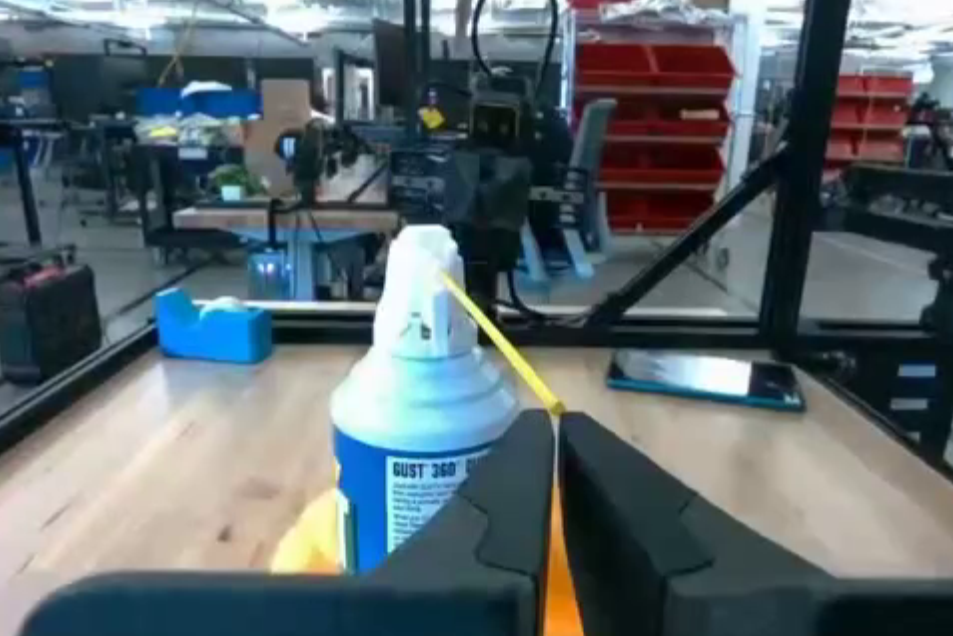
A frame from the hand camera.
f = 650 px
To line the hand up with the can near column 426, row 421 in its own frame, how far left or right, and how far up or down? left 3.2 centimetres, down 4.5 centimetres
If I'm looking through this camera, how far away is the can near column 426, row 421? 20.9 centimetres
